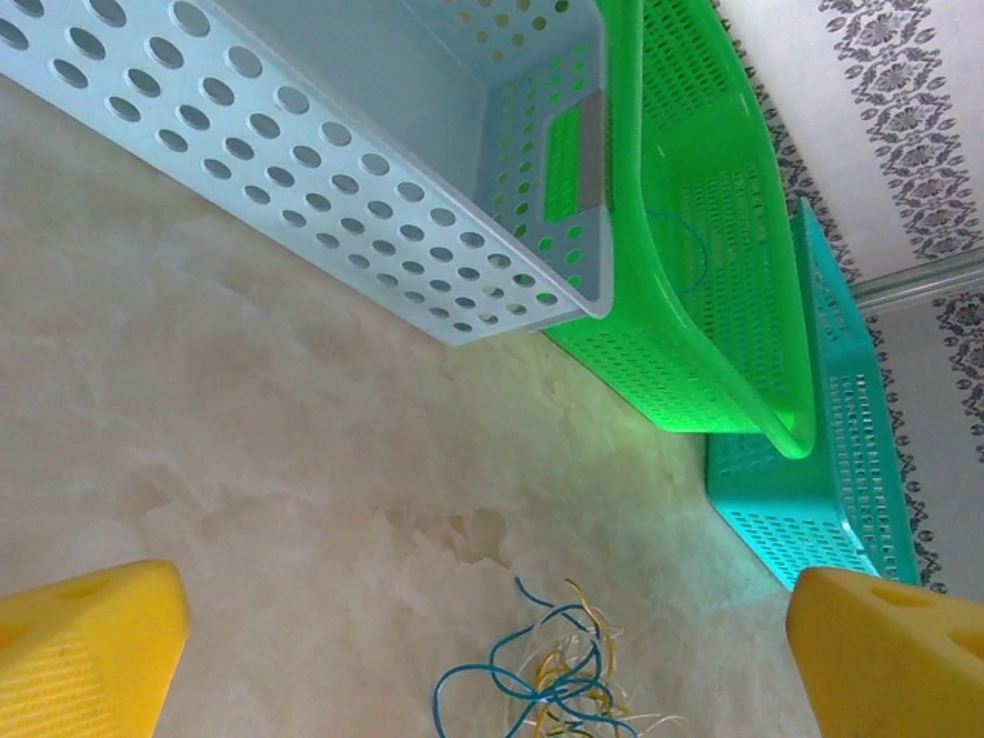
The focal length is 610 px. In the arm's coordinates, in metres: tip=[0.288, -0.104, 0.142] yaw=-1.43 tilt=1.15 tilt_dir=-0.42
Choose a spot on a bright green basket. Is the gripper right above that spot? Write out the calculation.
Bright green basket: at (698, 345)
Where the gripper would land: (135, 614)
Error right in the image ≈ 0.187 m
Error up in the image ≈ 0.126 m
Image right, in the arm's axes = (cos(yaw), sin(yaw)) = (cos(-1.43), sin(-1.43)) = (0.140, -0.990)
Image up, in the arm's axes = (-sin(yaw), cos(yaw)) = (0.990, 0.140)
Move = error right × image right + error up × image up = 0.187 × (0.140, -0.990) + 0.126 × (0.990, 0.140) = (0.151, -0.167) m
Goal = tip + move = (0.288, -0.104) + (0.151, -0.167) = (0.439, -0.271) m
Length of the move = √(0.151² + (-0.167)²) = 0.225 m
Lined up (within 0.02 m)? 0.225 ≥ 0.02, so no
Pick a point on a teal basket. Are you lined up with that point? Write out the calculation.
Teal basket: at (827, 508)
Where the gripper would land: (135, 614)
Error right in the image ≈ 0.380 m
Error up in the image ≈ 0.079 m
Image right, in the arm's axes = (cos(yaw), sin(yaw)) = (cos(-1.43), sin(-1.43)) = (0.140, -0.990)
Image up, in the arm's axes = (-sin(yaw), cos(yaw)) = (0.990, 0.140)
Move = error right × image right + error up × image up = 0.380 × (0.140, -0.990) + 0.079 × (0.990, 0.140) = (0.131, -0.365) m
Goal = tip + move = (0.288, -0.104) + (0.131, -0.365) = (0.419, -0.469) m
Length of the move = √(0.131² + (-0.365)²) = 0.388 m
Lined up (within 0.02 m)? 0.388 ≥ 0.02, so no
